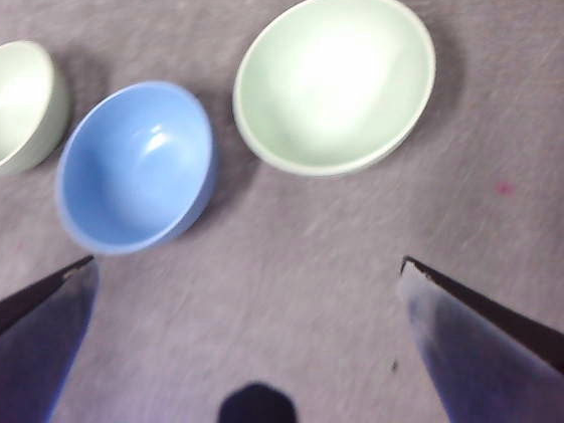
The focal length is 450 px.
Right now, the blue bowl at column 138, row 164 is 0.29 m from the gripper tips.
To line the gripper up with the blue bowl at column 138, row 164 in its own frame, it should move 0.10 m left and 0.06 m down.
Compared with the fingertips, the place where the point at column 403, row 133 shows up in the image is higher.
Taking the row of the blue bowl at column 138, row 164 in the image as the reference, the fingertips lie below it.
